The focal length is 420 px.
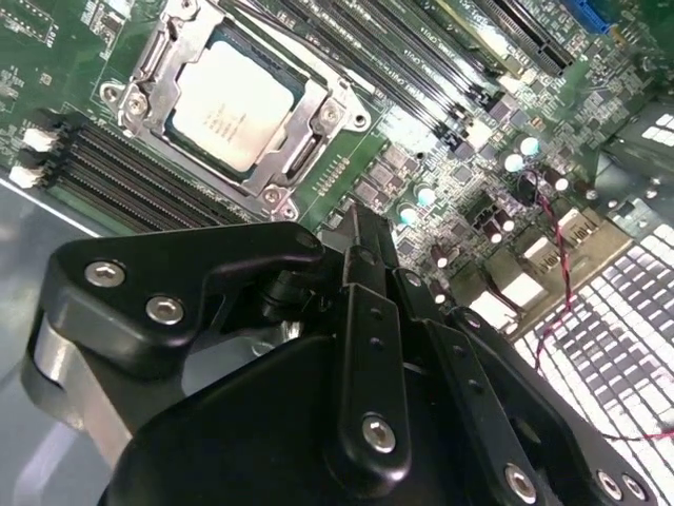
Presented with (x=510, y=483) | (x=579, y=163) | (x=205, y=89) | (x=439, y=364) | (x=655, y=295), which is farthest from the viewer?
(x=579, y=163)

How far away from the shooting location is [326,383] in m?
0.076

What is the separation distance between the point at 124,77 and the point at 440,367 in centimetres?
17.8

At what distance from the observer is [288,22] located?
16.8 centimetres

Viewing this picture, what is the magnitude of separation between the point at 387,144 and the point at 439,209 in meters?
0.043

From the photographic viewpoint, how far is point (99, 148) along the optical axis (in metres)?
0.192

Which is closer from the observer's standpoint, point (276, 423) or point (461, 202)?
point (276, 423)

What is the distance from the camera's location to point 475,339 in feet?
0.356

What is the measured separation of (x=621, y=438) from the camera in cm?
13.5

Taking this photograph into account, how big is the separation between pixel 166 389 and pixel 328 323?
4.1 centimetres

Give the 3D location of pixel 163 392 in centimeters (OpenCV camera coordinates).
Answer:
(-2.8, 2.3, 6.8)

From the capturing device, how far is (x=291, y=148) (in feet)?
0.615

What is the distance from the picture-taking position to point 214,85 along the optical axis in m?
0.174

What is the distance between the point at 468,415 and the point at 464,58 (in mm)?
151

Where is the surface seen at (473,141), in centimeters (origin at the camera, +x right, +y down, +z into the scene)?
(5.8, -4.6, 17.5)

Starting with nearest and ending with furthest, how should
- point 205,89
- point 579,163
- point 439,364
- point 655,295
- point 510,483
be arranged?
point 510,483, point 439,364, point 655,295, point 205,89, point 579,163

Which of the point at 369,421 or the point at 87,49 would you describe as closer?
the point at 369,421

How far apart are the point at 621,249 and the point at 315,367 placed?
16.0 cm

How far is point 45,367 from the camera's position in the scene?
0.238ft

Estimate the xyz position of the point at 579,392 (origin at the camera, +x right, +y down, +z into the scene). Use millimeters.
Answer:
(94, 54, 158)

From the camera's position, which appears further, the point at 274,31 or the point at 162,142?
the point at 162,142

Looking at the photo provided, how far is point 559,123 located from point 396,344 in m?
0.155

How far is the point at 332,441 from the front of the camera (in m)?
0.062
